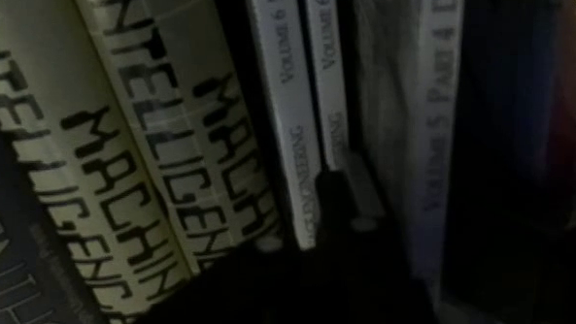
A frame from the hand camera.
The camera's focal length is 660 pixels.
[INFO] the spot at pixel (102, 209) z-depth (cm): 16.7
[INFO] sensor-to-spot at pixel (193, 220) distance (cm): 17.7
[INFO] nearer of the spot at pixel (319, 145) and the spot at pixel (388, 77): spot at pixel (388, 77)
